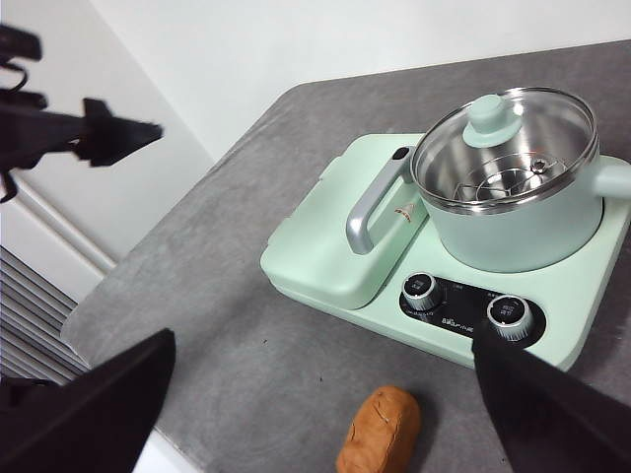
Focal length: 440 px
**Tell me if pixel (405, 128) is nearer to the camera than 70 in. Return a boolean.**
True

**Tell me the distance between the camera and pixel (349, 252). (in inches)**
Approximately 18.9 in.

**How far off is the griddle handle near (370, 212) from pixel (569, 384)? (in inches)**
Approximately 14.7 in.

**Give me the range from the camera to the griddle handle near (370, 212). (in inches)**
Approximately 18.0 in.

